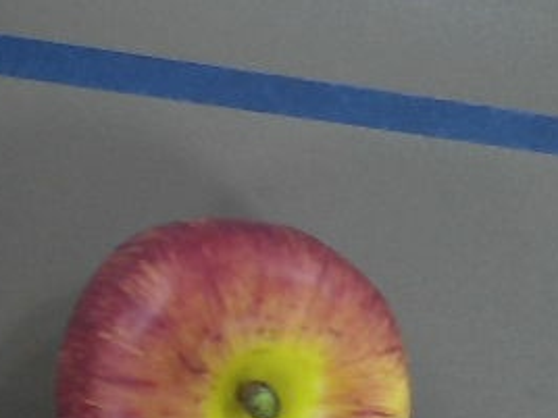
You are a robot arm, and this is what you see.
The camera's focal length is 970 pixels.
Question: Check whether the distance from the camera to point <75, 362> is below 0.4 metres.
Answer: Yes

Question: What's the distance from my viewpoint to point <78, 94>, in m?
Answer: Around 0.225 metres

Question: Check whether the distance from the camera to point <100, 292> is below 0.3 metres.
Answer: Yes

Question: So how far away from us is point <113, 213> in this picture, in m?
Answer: Around 0.225 metres

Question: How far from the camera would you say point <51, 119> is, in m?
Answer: Around 0.223 metres

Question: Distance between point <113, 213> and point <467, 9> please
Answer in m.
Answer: Around 0.102 metres

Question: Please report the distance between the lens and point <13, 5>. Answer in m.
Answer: Around 0.223 metres

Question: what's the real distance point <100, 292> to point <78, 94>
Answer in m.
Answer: Around 0.069 metres

